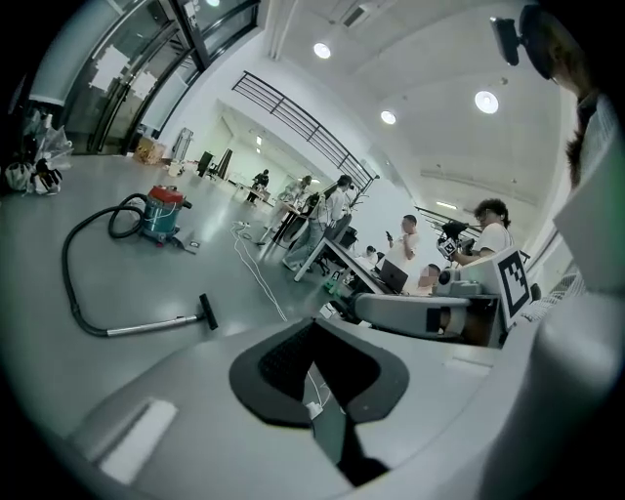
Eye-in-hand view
The nozzle at pixel x=207, y=312 vs the point at x=239, y=214, which is nearer the lens?
the nozzle at pixel x=207, y=312
The point at x=361, y=153 vs the point at x=350, y=290, which is nearer the lens?
the point at x=350, y=290
The point at x=388, y=148 vs the point at x=186, y=263, which is nearer the lens?
the point at x=186, y=263
How far does the point at x=375, y=289 lie from the point of view of this shot?
around 1.07 meters
